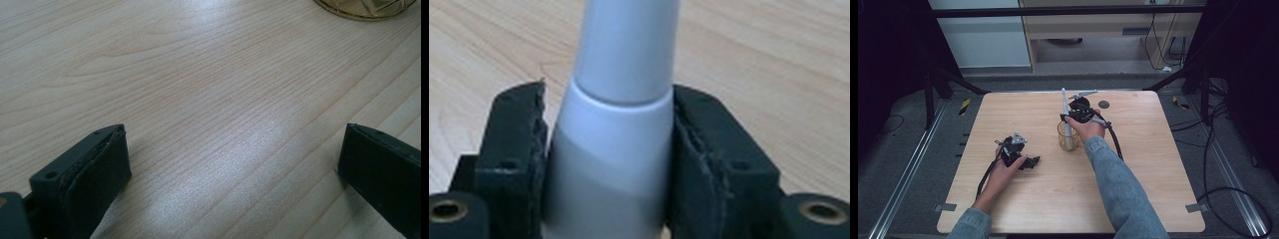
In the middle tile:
Let me know the depth of the spot at <810, 216>. Reply in plain English.
Answer: Around 75 millimeters.
Depth of the spot at <841, 172> from the viewer? Reply in plain English.
Answer: 226 millimeters.
What is the direct line distance between the long white-and-grey handle at <623, 68> and the spot at <841, 172>? Reply in plain English.
Answer: It's about 168 millimeters.
